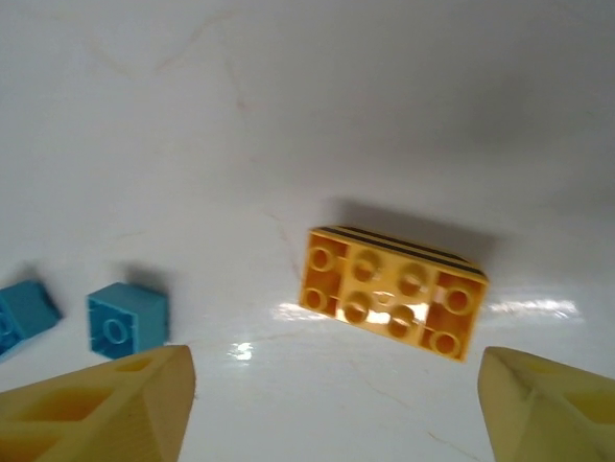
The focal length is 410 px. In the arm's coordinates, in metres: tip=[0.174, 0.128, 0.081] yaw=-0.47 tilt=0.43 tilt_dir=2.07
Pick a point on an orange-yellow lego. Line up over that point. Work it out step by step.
Orange-yellow lego: at (404, 291)
Where the gripper would land: (389, 287)
Offset right in the picture ≈ 0.006 m
Offset up in the picture ≈ 0.000 m
Picture right, in the arm's axes = (cos(yaw), sin(yaw)) = (cos(-0.47), sin(-0.47)) = (0.892, -0.453)
Picture up, in the arm's axes = (-sin(yaw), cos(yaw)) = (0.453, 0.892)
Move = offset right × picture right + offset up × picture up = 0.006 × (0.892, -0.453) + 0.000 × (0.453, 0.892) = (0.005, -0.003) m
Goal = tip + move = (0.174, 0.128) + (0.005, -0.003) = (0.179, 0.125) m
Length of the move = √(0.005² + (-0.003)²) = 0.006 m
Lined up already (within 0.02 m)? 0.006 < 0.02, so yes
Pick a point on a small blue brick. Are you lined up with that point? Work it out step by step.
Small blue brick: at (128, 315)
Where the gripper would land: (389, 287)
Offset right in the picture ≈ -0.126 m
Offset up in the picture ≈ -0.035 m
Picture right, in the arm's axes = (cos(yaw), sin(yaw)) = (cos(-0.47), sin(-0.47)) = (0.892, -0.453)
Picture up, in the arm's axes = (-sin(yaw), cos(yaw)) = (0.453, 0.892)
Move = offset right × picture right + offset up × picture up = -0.126 × (0.892, -0.453) + (-0.035) × (0.453, 0.892) = (-0.128, 0.026) m
Goal = tip + move = (0.174, 0.128) + (-0.128, 0.026) = (0.046, 0.154) m
Length of the move = √((-0.128)² + 0.026²) = 0.131 m
Lined up (within 0.02 m)? 0.131 ≥ 0.02, so no
